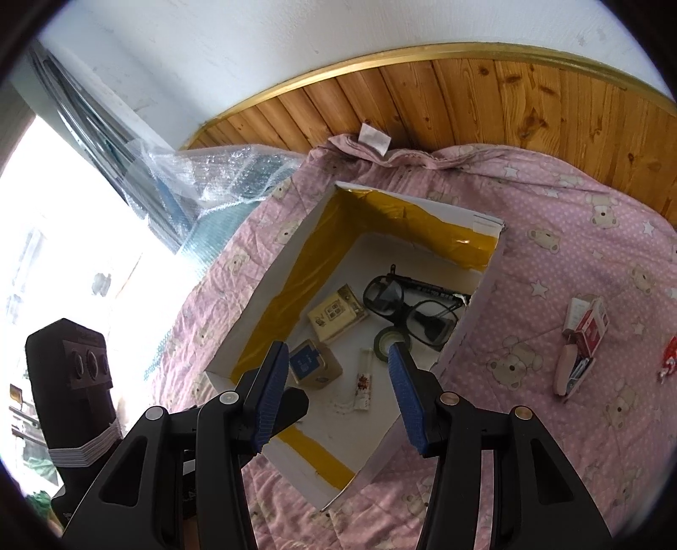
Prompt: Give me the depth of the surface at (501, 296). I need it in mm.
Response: Maybe 284 mm.

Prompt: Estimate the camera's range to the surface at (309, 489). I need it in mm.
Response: Somewhere near 176 mm.

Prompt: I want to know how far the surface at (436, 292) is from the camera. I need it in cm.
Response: Approximately 31.6 cm.

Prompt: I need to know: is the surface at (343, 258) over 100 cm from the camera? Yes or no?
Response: no

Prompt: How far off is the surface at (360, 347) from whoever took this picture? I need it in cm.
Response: 34.1 cm.

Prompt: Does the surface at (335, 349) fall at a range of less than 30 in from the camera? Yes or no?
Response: yes

